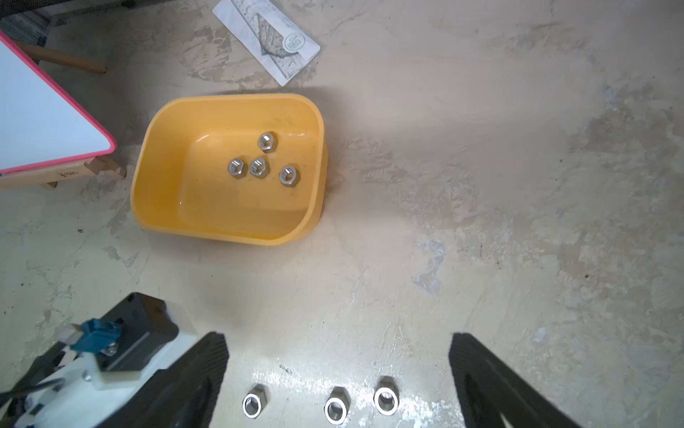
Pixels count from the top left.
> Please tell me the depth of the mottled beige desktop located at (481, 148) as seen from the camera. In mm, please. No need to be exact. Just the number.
289
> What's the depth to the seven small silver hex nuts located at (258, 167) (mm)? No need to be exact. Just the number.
344
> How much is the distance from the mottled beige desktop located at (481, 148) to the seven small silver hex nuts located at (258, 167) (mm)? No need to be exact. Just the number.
291
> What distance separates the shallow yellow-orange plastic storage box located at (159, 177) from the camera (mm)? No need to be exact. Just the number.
334
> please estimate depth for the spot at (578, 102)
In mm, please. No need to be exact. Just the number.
276
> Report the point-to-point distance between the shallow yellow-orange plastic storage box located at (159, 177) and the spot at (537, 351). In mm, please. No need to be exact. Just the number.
491
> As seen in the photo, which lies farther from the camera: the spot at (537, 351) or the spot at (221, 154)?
spot at (221, 154)
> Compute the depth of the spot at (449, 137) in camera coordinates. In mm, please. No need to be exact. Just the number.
299
